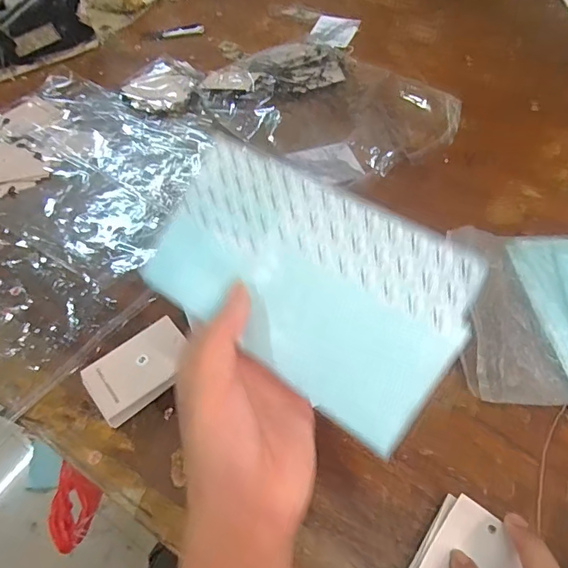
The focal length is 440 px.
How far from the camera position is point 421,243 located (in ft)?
0.640

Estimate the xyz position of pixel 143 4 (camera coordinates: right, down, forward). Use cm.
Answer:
(-24.7, -49.0, 77.9)

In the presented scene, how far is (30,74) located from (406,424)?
757mm

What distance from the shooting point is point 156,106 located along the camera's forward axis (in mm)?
600

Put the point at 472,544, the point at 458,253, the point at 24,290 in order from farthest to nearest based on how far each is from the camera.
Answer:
the point at 24,290 → the point at 472,544 → the point at 458,253

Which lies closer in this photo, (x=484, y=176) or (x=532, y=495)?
(x=532, y=495)

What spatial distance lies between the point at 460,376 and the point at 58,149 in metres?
0.526

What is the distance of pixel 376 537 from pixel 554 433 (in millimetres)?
157

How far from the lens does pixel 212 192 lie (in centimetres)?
24.0

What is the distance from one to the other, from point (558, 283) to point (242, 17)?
0.664 m

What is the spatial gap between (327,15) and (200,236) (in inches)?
26.87

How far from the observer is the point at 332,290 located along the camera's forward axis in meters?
0.212

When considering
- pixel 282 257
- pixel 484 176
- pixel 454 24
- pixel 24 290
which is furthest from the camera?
pixel 454 24

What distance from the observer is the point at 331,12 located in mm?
770

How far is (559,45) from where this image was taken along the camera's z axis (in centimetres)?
65.3

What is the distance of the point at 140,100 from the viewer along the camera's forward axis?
605 millimetres

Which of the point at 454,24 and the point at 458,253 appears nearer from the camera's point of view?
the point at 458,253

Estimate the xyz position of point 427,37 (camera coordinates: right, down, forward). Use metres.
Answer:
(0.223, -0.382, 0.689)

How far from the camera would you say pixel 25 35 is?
2.124ft

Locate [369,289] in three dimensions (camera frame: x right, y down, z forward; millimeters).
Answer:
(39, 3, 203)

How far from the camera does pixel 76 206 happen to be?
0.496 m

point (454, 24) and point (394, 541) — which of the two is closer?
point (394, 541)

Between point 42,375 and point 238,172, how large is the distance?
262mm
